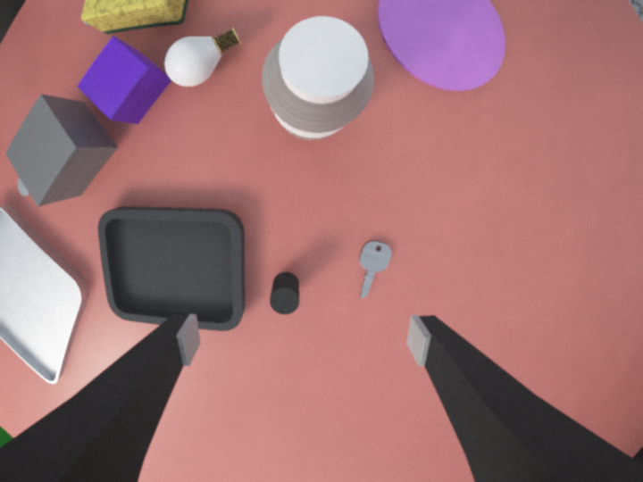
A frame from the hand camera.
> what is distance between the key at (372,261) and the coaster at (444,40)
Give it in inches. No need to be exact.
6 in or so.
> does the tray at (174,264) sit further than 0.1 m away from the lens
Yes.
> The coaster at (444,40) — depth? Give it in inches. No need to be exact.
I'd estimate 7 in.
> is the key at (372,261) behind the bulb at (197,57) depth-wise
Yes.
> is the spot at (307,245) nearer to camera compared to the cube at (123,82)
No.
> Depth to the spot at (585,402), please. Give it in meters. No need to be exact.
It's 0.30 m away.
